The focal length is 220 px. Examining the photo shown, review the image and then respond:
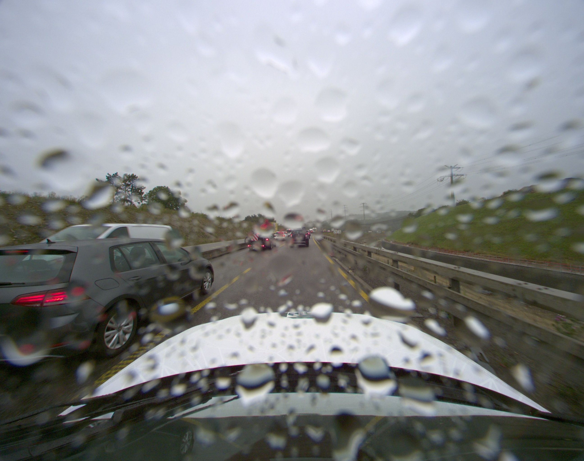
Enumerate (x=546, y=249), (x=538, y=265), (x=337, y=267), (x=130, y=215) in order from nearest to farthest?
(x=337, y=267) → (x=130, y=215) → (x=538, y=265) → (x=546, y=249)

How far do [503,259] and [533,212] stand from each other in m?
25.7

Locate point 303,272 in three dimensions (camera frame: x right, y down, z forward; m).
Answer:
(0.26, 1.53, 7.91)

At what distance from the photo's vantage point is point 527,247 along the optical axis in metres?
48.2

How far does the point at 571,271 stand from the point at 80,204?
71.5 meters

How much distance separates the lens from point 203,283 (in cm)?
515

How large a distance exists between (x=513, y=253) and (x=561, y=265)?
48.3 ft

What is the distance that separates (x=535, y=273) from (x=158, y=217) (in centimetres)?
6896

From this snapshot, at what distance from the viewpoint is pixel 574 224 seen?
45324mm

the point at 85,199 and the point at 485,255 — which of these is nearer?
the point at 85,199

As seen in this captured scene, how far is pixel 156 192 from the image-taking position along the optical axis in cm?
7641

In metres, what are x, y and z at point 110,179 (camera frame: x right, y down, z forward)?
(-45.12, -11.91, 53.07)

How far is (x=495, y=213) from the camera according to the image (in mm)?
79914

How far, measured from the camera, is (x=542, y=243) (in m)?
46.2

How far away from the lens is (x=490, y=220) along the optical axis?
2875 inches

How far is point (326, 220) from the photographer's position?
635 inches

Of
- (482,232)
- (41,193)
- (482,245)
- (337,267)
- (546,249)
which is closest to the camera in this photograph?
(337,267)

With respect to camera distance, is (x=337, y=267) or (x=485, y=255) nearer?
(x=337, y=267)

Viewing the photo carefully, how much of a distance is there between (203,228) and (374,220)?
134 ft

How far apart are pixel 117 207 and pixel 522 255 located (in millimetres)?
77617

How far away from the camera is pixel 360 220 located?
15.7 meters

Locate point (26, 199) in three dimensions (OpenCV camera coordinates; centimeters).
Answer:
(-2657, -287, 2150)

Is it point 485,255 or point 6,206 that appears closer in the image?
point 6,206
